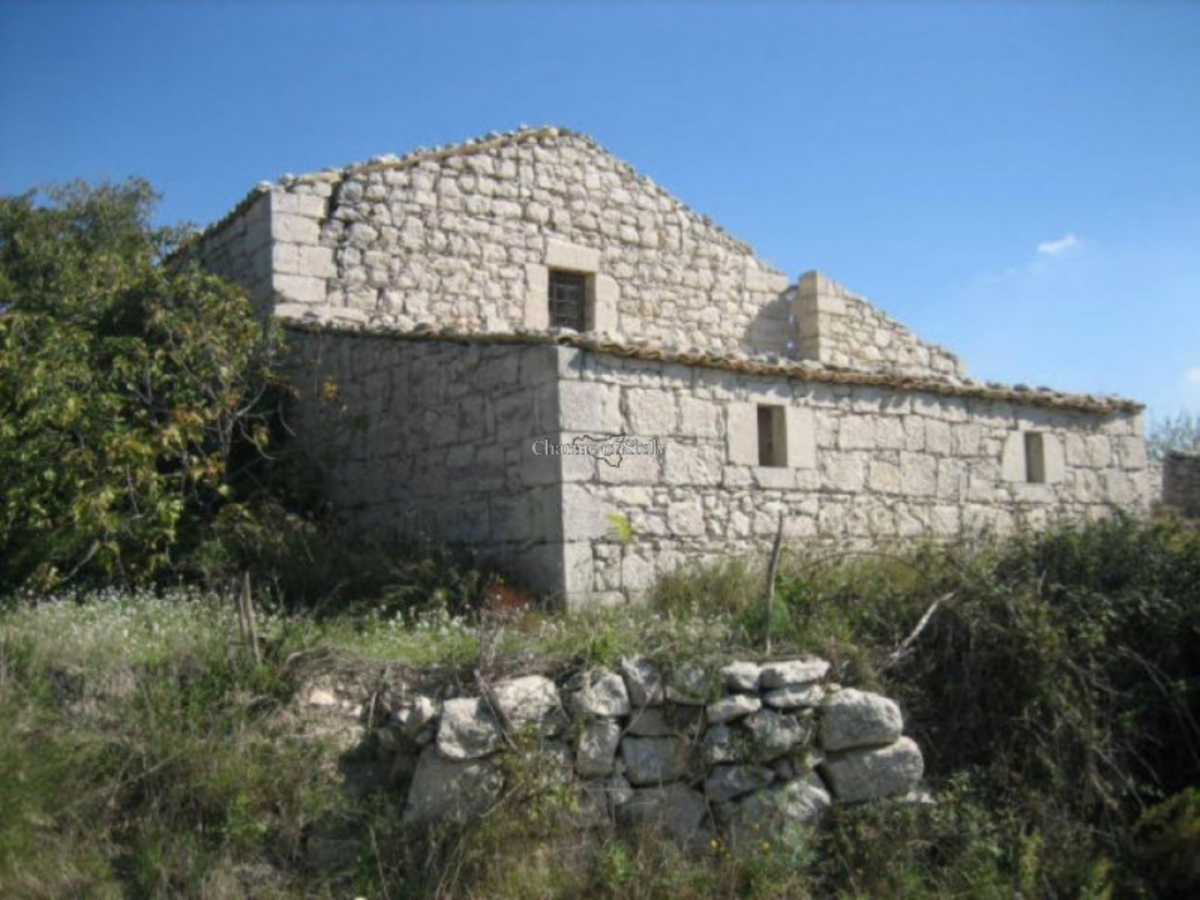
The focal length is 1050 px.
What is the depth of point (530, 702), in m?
5.54
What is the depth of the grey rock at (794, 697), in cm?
582.8
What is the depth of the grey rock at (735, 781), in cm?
566.8
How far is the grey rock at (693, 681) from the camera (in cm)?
572.7
